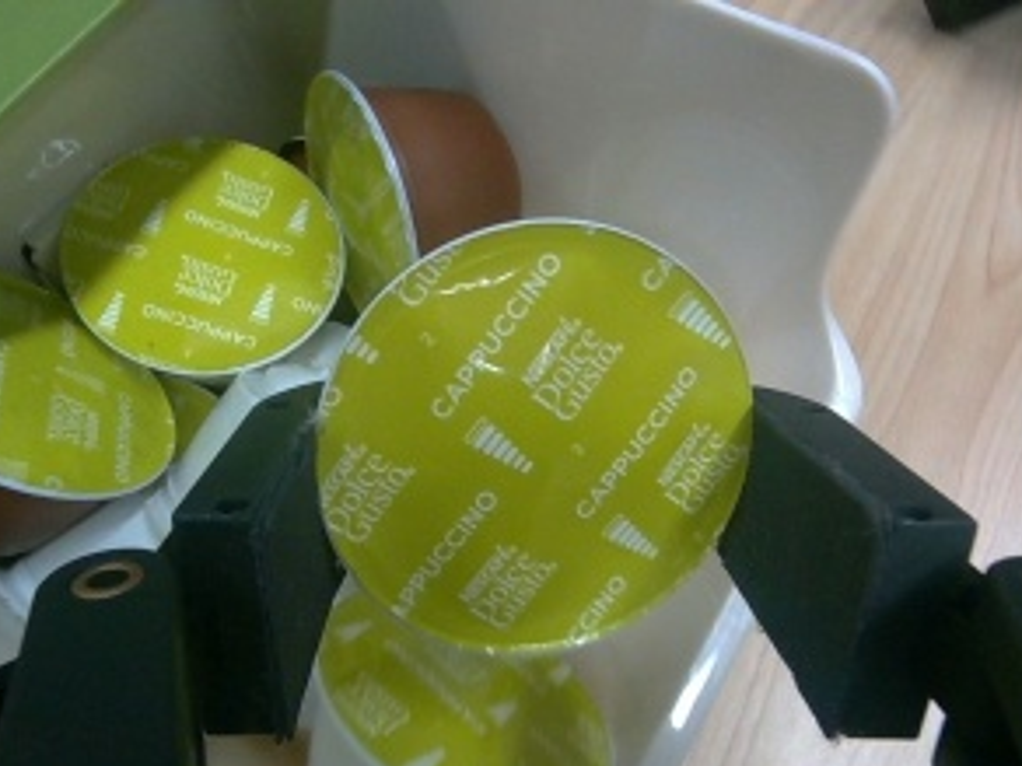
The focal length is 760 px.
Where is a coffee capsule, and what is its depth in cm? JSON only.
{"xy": [530, 428], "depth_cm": 8.8}
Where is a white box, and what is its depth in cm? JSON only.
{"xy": [775, 106], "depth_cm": 12.6}
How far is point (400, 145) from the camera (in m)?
0.130
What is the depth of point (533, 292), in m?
0.086
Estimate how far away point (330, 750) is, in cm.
10.5
